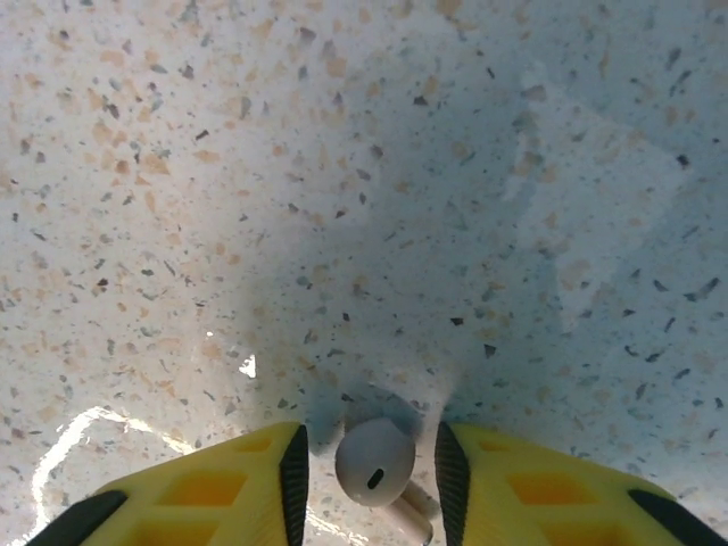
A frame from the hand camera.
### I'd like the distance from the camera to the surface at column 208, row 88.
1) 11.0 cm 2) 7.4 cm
2) 7.4 cm

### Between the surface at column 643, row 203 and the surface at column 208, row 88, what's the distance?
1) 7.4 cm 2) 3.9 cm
1) 7.4 cm

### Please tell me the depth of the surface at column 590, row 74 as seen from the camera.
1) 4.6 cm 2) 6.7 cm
2) 6.7 cm

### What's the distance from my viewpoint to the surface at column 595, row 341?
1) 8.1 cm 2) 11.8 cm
1) 8.1 cm

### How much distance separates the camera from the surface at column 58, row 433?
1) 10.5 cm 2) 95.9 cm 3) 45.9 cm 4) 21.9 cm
1) 10.5 cm

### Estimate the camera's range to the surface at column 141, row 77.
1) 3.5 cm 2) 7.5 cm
2) 7.5 cm

